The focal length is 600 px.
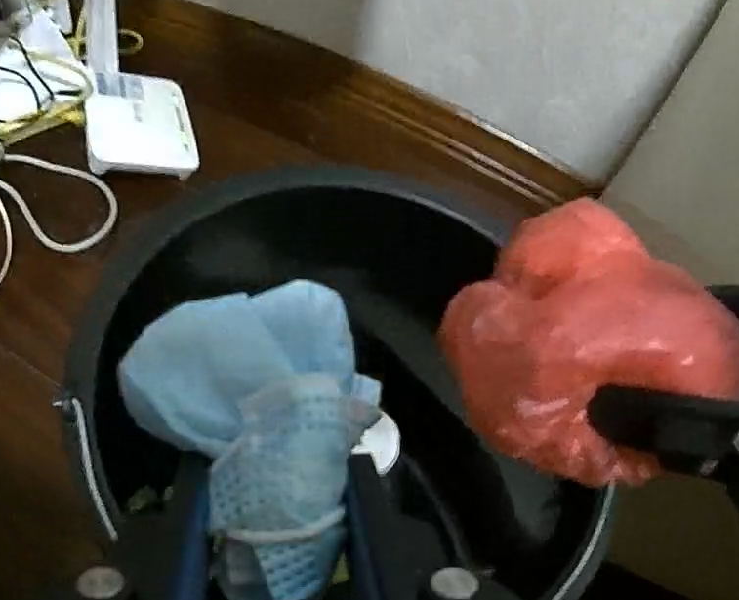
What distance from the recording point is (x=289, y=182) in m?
0.283

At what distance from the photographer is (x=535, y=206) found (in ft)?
2.201

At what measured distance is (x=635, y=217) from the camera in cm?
54.4

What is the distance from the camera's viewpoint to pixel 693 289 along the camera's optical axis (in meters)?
0.142

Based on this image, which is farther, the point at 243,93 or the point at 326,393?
the point at 243,93

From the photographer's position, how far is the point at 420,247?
0.323 m

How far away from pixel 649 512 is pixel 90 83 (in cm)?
64.2

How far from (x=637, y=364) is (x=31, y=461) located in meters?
0.428

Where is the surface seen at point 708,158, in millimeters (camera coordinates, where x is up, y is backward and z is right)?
(124, -459, 305)

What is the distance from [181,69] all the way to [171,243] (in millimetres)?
510

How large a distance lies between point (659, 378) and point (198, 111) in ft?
2.017

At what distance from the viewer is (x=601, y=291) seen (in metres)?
0.145

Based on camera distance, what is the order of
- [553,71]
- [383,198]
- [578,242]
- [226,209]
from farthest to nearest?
[553,71] > [383,198] > [226,209] > [578,242]

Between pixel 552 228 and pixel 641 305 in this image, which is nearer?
pixel 641 305

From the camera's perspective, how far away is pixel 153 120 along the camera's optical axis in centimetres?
56.9

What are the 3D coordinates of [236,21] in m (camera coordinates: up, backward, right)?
(0.336, -0.651, -0.149)

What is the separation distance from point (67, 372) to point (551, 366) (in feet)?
0.562

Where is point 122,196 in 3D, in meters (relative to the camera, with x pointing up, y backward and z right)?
(0.105, -0.549, -0.241)

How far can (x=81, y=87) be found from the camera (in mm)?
582

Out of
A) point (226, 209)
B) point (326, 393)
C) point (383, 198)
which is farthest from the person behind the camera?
point (383, 198)

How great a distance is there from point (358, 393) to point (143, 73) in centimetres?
65.7

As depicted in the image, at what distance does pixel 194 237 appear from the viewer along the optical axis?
267 mm

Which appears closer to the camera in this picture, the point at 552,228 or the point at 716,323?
the point at 716,323
